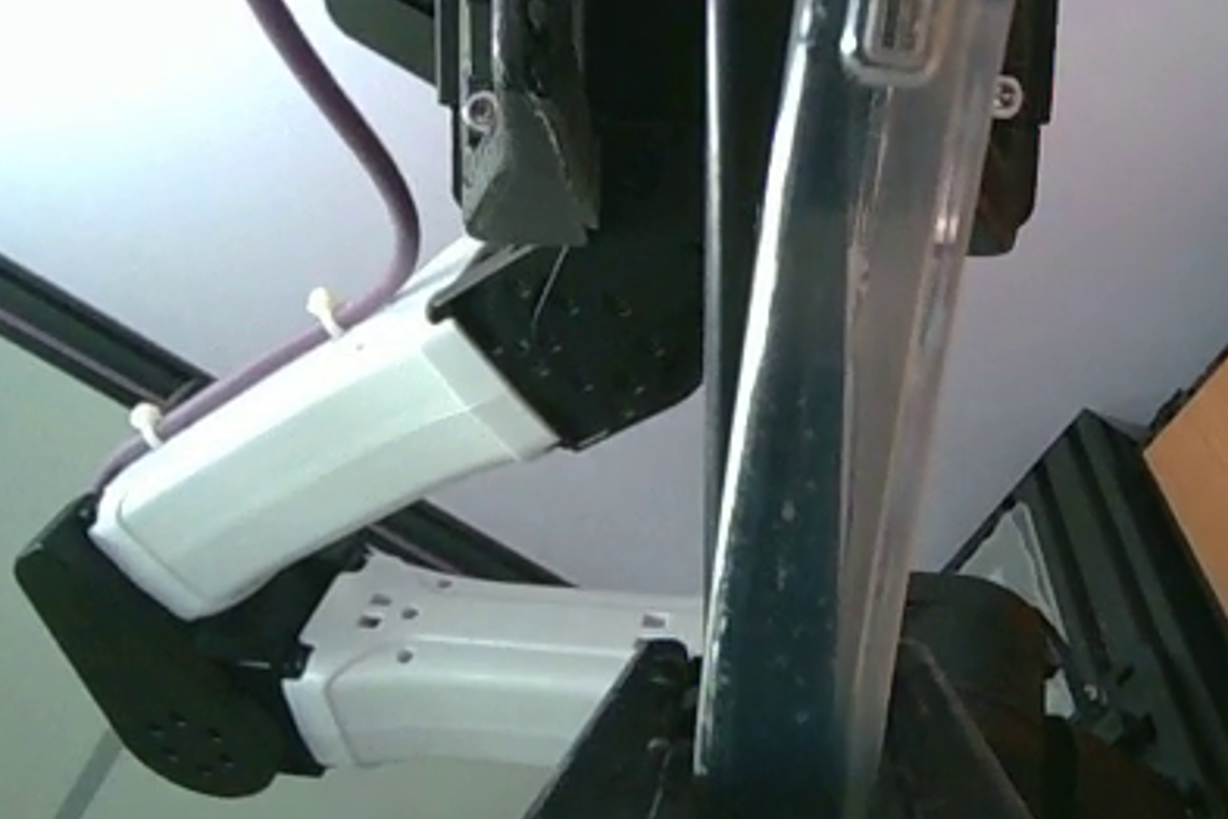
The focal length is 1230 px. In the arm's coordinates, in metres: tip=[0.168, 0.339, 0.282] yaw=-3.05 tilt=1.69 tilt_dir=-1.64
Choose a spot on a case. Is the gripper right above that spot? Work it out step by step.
Case: at (910, 154)
Going straight down, the gripper lands: below the image
Offset right in the image: about 0.041 m
Offset up in the image: about -0.014 m (as if seen from straight overhead; perspective puts the point's pixel above the landing spot)
Image right, in the arm's axes = (cos(yaw), sin(yaw)) = (cos(-3.05), sin(-3.05)) = (-0.996, -0.091)
Image up, in the arm's axes = (-sin(yaw), cos(yaw)) = (0.091, -0.996)
Move = offset right * image right + offset up * image up = 0.041 * (-0.996, -0.091) + (-0.014) * (0.091, -0.996) = (-0.042, 0.010) m
Goal = tip + move = (0.168, 0.339) + (-0.042, 0.010) = (0.126, 0.349) m
Distance to move = sqrt((-0.042)^2 + 0.010^2) = 0.043 m
Lined up (within 0.02 m)? 0.043 >= 0.02, so no
